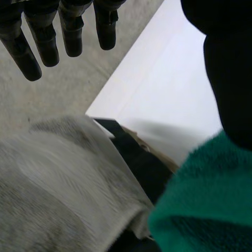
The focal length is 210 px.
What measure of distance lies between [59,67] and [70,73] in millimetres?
30

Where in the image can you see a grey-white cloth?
(28,189)

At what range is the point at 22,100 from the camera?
453 mm

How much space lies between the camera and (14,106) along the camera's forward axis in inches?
17.56

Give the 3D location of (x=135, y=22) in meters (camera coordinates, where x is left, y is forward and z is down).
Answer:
(-0.025, 0.566, -0.284)

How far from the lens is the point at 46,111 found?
0.482 m

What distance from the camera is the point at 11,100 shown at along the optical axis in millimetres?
441

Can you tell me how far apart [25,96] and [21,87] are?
0.071ft

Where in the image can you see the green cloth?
(222, 199)

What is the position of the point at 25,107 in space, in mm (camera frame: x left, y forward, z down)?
(229, 458, -42)

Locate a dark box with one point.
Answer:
(138, 163)

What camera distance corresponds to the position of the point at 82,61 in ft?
1.664

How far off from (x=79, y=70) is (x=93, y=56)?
0.174ft

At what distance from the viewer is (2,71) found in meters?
0.425

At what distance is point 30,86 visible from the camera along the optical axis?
1.497 ft

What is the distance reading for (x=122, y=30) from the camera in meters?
0.549
